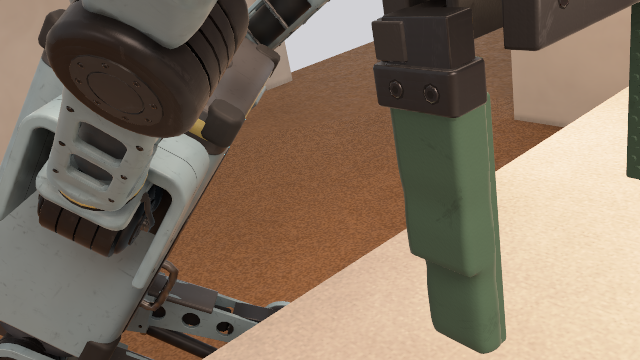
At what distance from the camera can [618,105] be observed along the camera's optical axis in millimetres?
1022

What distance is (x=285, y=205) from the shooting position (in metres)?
2.652

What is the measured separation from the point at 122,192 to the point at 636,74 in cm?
40.7

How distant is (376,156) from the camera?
2968 millimetres

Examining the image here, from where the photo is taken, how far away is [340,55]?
16.675 ft

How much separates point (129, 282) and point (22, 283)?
0.151 metres

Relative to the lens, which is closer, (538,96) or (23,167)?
(23,167)

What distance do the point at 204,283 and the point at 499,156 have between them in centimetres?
142.5

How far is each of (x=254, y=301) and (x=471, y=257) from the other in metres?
1.933

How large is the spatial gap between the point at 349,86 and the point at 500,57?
1.064 meters

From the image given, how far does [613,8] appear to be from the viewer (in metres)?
0.145

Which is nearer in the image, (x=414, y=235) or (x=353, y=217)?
(x=414, y=235)

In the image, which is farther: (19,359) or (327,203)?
(327,203)

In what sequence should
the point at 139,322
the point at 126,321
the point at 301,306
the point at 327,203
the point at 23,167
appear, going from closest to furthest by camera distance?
1. the point at 23,167
2. the point at 301,306
3. the point at 126,321
4. the point at 139,322
5. the point at 327,203

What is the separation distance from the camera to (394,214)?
2.399m

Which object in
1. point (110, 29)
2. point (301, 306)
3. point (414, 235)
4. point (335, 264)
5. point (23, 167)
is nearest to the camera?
point (414, 235)

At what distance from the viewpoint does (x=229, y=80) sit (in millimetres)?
792

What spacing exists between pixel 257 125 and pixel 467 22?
3663 mm

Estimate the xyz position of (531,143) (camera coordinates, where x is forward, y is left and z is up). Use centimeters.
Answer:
(277.8, -97.9, 16.9)

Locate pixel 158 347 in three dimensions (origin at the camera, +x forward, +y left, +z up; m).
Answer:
(1.892, 0.509, -0.528)

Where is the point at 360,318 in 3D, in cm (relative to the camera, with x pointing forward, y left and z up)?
(62.7, -4.2, -14.5)

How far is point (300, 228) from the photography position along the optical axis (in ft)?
7.988

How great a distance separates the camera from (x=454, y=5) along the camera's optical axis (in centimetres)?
14.1
